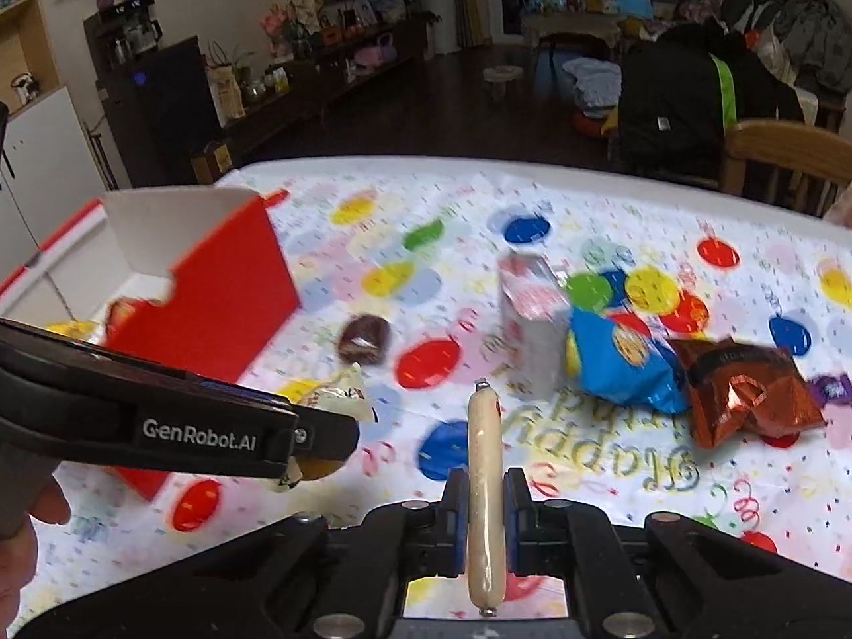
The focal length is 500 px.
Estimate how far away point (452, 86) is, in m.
3.098
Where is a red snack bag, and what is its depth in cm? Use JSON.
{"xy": [752, 388], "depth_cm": 25.0}
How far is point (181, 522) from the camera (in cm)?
25.7
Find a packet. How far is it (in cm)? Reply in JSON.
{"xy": [627, 367], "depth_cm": 26.6}
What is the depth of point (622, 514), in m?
0.248
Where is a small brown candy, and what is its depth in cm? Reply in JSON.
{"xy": [366, 337], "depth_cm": 32.5}
